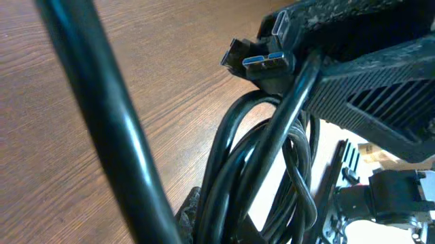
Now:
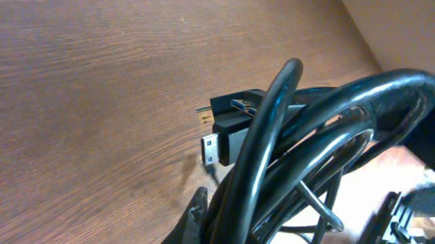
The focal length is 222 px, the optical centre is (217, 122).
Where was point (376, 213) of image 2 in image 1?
[329, 163]
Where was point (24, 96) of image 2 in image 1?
out of view
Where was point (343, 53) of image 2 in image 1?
hidden
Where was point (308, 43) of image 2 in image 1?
[238, 12]
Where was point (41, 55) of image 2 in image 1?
out of view
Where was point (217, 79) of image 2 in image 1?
[142, 69]
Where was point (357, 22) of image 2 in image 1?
out of view
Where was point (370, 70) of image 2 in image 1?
hidden
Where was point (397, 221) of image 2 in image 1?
[347, 166]
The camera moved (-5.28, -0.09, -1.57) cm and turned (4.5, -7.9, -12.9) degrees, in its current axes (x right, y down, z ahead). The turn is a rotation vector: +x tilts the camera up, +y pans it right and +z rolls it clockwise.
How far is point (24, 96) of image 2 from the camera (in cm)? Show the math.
In image 1: out of view, so can't triangulate
Depth by eye ≈ 24.3 cm
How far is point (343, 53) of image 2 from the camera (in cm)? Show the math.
In image 1: hidden, so can't triangulate
Depth by eye ≈ 66.4 cm
